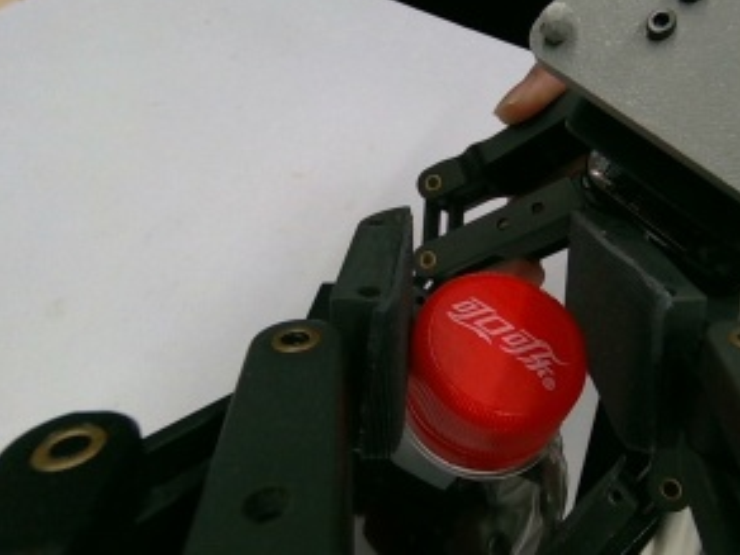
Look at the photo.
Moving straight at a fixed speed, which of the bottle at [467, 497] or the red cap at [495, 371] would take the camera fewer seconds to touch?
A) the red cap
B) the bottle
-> A
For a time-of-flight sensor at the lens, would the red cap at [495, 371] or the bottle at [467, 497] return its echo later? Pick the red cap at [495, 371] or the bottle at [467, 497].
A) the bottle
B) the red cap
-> A
